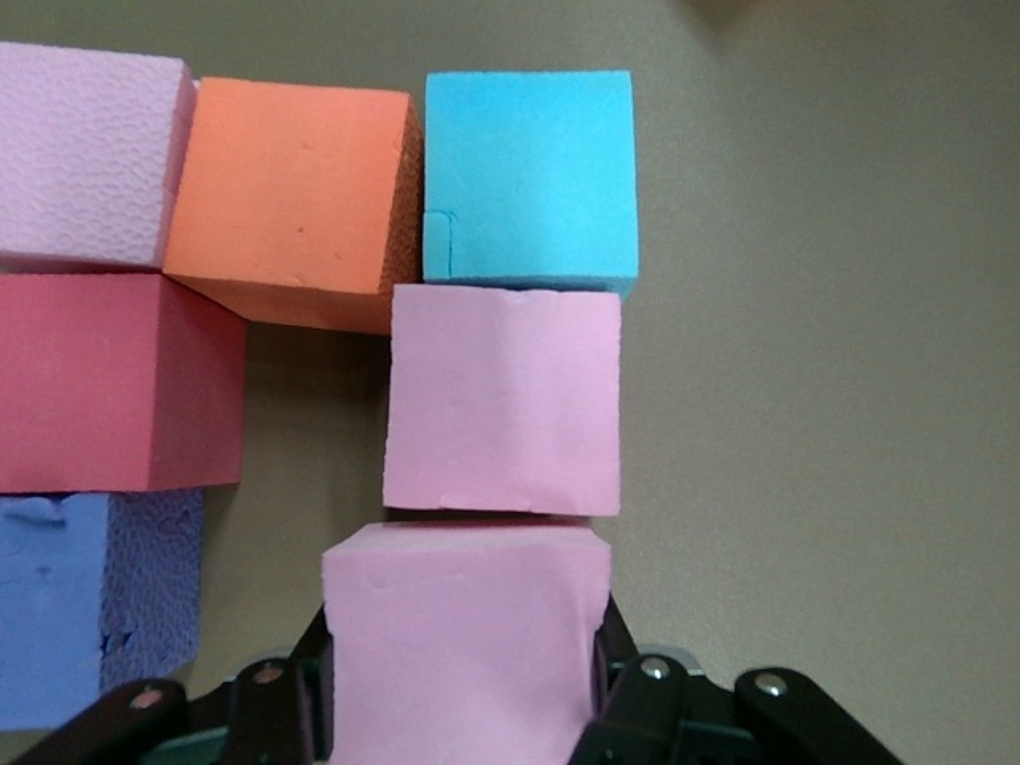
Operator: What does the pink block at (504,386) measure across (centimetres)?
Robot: approx. 5.9 cm
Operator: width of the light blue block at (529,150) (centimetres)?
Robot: approx. 5.8 cm
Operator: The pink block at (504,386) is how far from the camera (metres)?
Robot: approx. 0.163 m
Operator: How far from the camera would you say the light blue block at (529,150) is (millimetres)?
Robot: approx. 171 mm
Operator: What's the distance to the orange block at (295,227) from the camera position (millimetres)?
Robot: approx. 169 mm
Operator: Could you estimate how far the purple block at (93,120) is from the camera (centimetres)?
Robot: approx. 16.6 cm
